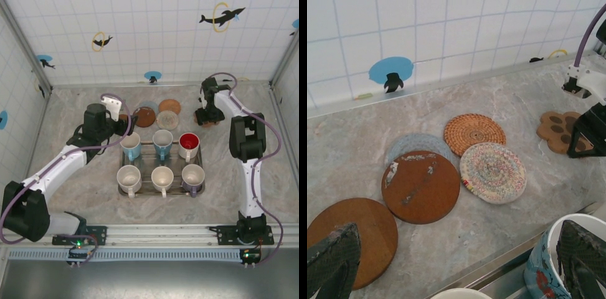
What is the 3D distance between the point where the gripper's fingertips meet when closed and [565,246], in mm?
40

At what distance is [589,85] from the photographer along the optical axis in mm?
355

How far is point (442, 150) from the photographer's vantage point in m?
0.395

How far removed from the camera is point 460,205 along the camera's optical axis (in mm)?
343

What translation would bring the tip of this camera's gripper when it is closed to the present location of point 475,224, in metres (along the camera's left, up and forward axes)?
(-0.025, -0.067, 0.232)

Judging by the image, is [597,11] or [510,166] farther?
[597,11]

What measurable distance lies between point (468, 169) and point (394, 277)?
0.173 m

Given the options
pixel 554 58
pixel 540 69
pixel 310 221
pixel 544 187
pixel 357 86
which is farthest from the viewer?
pixel 554 58

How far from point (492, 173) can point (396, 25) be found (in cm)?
30.5

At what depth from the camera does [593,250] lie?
70 mm

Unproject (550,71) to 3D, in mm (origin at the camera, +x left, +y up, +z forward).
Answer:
(-231, 189, 595)

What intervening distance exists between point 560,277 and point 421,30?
440mm

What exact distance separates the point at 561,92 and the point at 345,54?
1.466ft

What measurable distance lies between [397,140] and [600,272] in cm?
36.8

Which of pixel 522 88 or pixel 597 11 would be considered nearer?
pixel 522 88

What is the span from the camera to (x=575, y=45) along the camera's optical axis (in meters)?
0.693

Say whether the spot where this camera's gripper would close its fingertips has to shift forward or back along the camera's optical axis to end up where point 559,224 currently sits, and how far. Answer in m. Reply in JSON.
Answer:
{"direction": "forward", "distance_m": 0.135}

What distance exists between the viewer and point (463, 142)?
41.2 cm

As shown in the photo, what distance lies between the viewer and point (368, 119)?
43.1 centimetres

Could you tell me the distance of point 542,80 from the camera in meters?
0.567

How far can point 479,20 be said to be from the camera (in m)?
0.494

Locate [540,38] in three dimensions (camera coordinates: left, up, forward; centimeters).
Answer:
(-21.2, 27.8, 60.9)

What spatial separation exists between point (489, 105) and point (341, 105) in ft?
0.944

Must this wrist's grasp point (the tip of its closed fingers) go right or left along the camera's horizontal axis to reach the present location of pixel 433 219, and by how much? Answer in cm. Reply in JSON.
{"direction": "left", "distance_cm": 3.1}

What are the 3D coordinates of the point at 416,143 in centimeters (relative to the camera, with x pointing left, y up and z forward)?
(6.5, 1.0, 39.8)

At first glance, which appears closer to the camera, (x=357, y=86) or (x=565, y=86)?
(x=565, y=86)

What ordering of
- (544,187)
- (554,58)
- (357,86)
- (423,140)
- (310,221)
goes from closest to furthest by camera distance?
(310,221), (544,187), (423,140), (357,86), (554,58)
